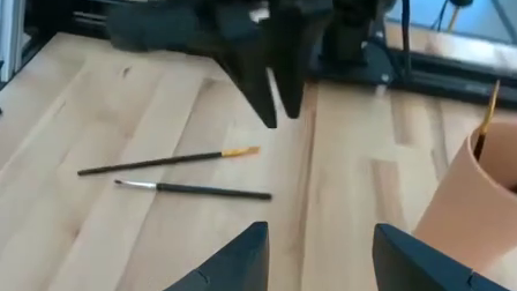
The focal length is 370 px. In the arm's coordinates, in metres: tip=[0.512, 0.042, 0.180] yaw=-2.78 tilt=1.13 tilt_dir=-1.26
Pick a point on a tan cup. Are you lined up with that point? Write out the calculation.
Tan cup: at (492, 193)
Spot straight below the gripper: below the image
Error right in the image ≈ 0.115 m
Error up in the image ≈ 0.090 m
Image right, in the arm's axes = (cos(yaw), sin(yaw)) = (cos(-2.78), sin(-2.78)) = (-0.935, -0.354)
Image up, in the arm's axes = (-sin(yaw), cos(yaw)) = (0.354, -0.935)
Move = error right × image right + error up × image up = 0.115 × (-0.935, -0.354) + 0.090 × (0.354, -0.935) = (-0.076, -0.125) m
Target = tip + move = (0.512, 0.042) + (-0.076, -0.125) = (0.436, -0.083) m
Distance to move = √((-0.076)² + (-0.125)²) = 0.146 m
Lined up (within 0.02 m)? 0.146 ≥ 0.02, so no
